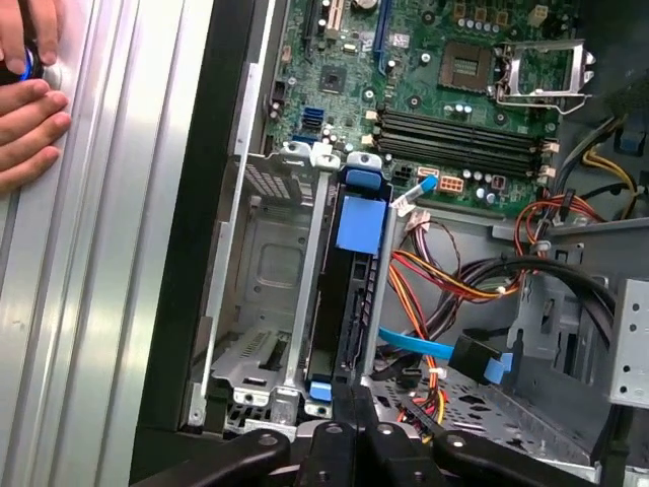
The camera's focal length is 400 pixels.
Query: distance from the motherboard seen at <455, 90> to the drive cage seen at <262, 274>?
Result: Around 0.230 meters.
Query: Which is nearer to us in this shot, the motherboard seen at <455, 90> or the black case wall seen at <193, 203>?
Result: The black case wall.
Query: Estimate how far the disk seen at <349, 295> lies from the black case wall seen at <193, 203> in the physical scene.
Result: Around 0.086 meters.
Query: Which one is closer to the lens, the disk seen at <349, 295> or the drive cage seen at <262, 274>, in this image?
Result: The disk.
Query: Checking: how far is the ridged metal table seen at <112, 303> from my camera right now?
Result: Around 0.354 meters.
Query: Please report the distance between the lens and the spot at pixel <377, 209>.
Result: Around 0.198 meters.
